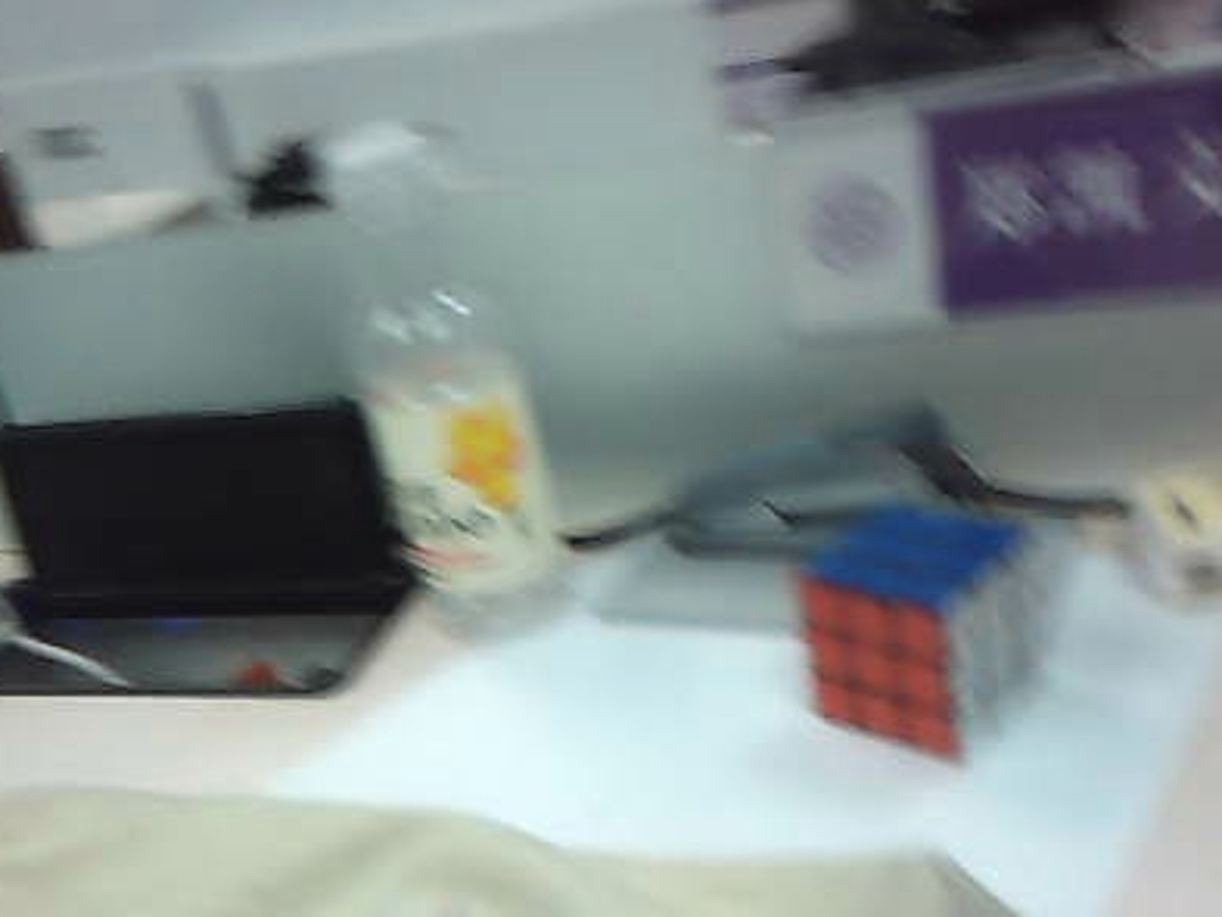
Q: Jaw opening for the cube? Report lengths in mm. Roughly is fine. Number only.
A: 85
Q: Can you measure the bottle near (449, 411) to the cube near (925, 610)? Report lengths in mm. Roughly is fine. Number only.
A: 212
Q: Which is farther away in this picture, the bottle or the cube?
A: bottle
